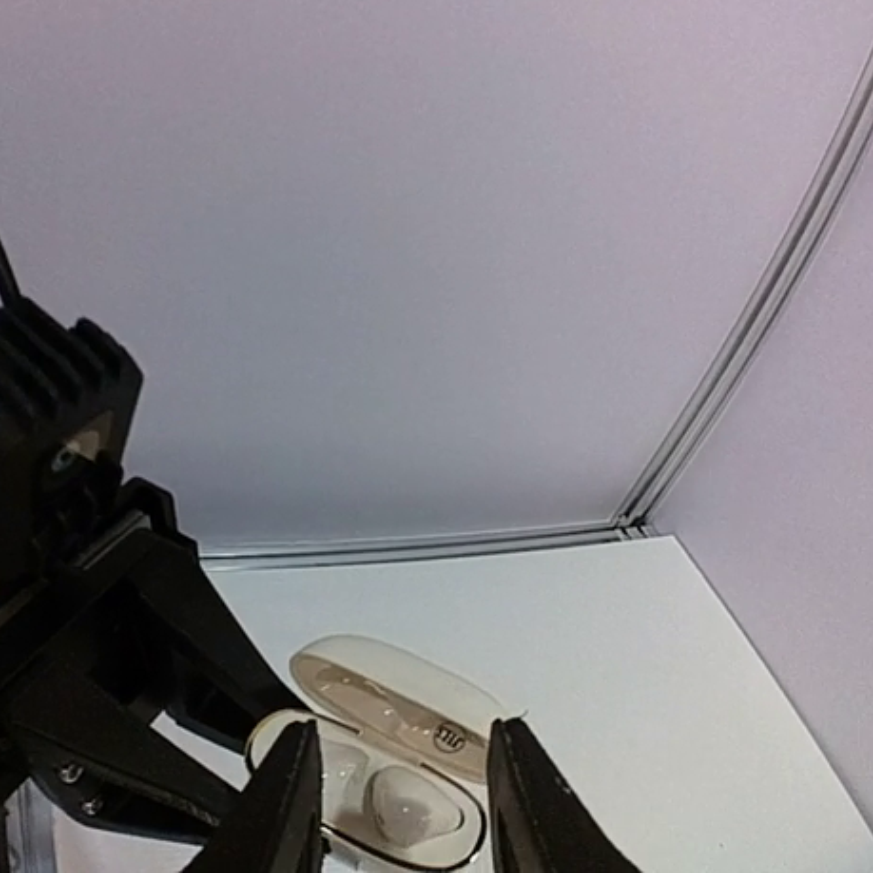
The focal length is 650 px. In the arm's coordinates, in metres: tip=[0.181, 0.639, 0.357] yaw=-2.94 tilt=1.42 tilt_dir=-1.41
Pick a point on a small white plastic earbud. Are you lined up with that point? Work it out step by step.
Small white plastic earbud: pixel (413, 811)
Spot straight below the gripper: (362, 810)
Error right in the image ≈ 0.010 m
Error up in the image ≈ 0.000 m
Image right, in the arm's axes = (cos(yaw), sin(yaw)) = (cos(-2.94), sin(-2.94)) = (-0.980, -0.200)
Image up, in the arm's axes = (-sin(yaw), cos(yaw)) = (0.200, -0.980)
Move = error right · image right + error up · image up = 0.010 · (-0.980, -0.200) + 0.000 · (0.200, -0.980) = (-0.010, -0.002) m
Target = tip + move = (0.181, 0.639) + (-0.010, -0.002) = (0.171, 0.637) m
Length of the move = √((-0.010)² + (-0.002)²) = 0.010 m
Lined up (within 0.02 m)? 0.010 < 0.02, so yes
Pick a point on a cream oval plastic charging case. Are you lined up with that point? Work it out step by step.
Cream oval plastic charging case: pixel (413, 716)
Spot straight below the gripper: (362, 810)
Error right in the image ≈ 0.009 m
Error up in the image ≈ 0.020 m
Image right, in the arm's axes = (cos(yaw), sin(yaw)) = (cos(-2.94), sin(-2.94)) = (-0.980, -0.200)
Image up, in the arm's axes = (-sin(yaw), cos(yaw)) = (0.200, -0.980)
Move = error right · image right + error up · image up = 0.009 · (-0.980, -0.200) + 0.020 · (0.200, -0.980) = (-0.005, -0.021) m
Target = tip + move = (0.181, 0.639) + (-0.005, -0.021) = (0.176, 0.618) m
Length of the move = √((-0.005)² + (-0.021)²) = 0.022 m
Lined up (within 0.02 m)? 0.022 ≥ 0.02, so no
